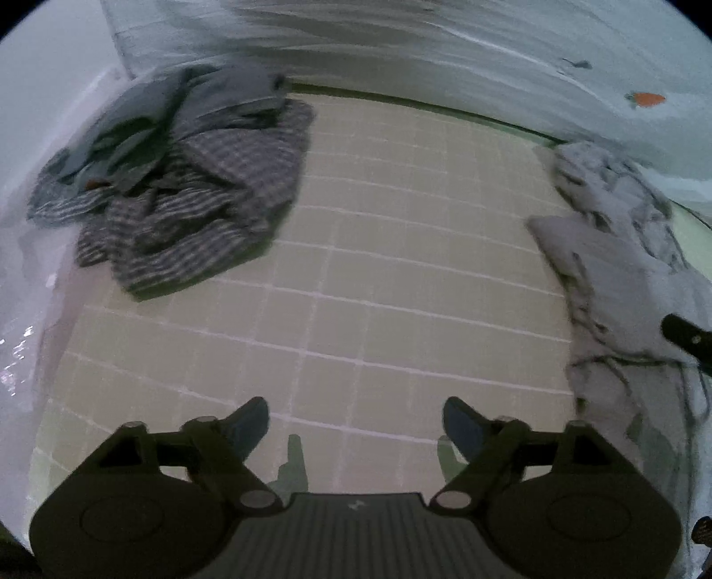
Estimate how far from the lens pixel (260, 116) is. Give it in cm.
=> 29.4 cm
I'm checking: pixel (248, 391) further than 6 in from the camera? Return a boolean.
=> True
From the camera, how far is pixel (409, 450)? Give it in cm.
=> 19.1 cm
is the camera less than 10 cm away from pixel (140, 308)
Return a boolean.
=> False
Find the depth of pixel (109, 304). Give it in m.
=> 0.223 m
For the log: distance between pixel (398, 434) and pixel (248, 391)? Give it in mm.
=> 99 mm
